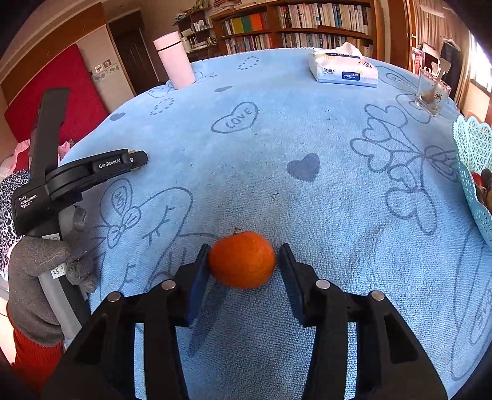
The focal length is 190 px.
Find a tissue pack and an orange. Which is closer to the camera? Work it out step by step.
Tissue pack: pixel (328, 67), depth ≈ 24.2 cm
Orange: pixel (241, 260), depth ≈ 9.5 cm
Compare the depths: 9.5 < 24.2
Closer: orange
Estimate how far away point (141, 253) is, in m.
0.141
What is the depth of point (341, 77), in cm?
25.0
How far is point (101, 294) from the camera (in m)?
0.118
